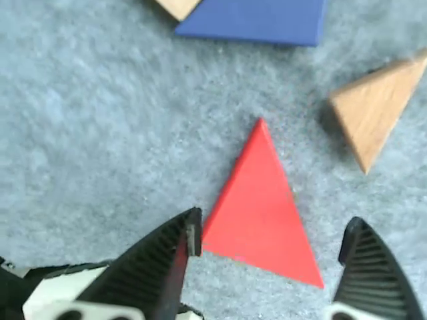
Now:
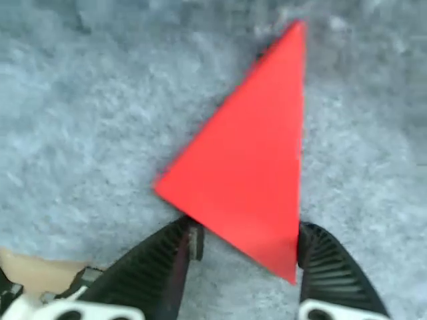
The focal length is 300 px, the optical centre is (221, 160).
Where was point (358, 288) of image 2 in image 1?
on the gripper
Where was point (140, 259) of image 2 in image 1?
on the gripper
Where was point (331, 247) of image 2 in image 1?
on the gripper
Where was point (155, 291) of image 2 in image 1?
on the gripper
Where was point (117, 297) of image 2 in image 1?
on the gripper
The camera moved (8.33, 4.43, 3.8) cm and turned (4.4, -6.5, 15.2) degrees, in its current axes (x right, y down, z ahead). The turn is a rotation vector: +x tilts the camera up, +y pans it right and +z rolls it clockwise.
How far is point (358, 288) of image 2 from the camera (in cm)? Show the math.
Match in image 1: it moves with the camera, so can't triangulate
Depth ≈ 8.3 cm
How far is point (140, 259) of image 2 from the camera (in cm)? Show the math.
Match in image 1: it moves with the camera, so can't triangulate
Depth ≈ 9.2 cm
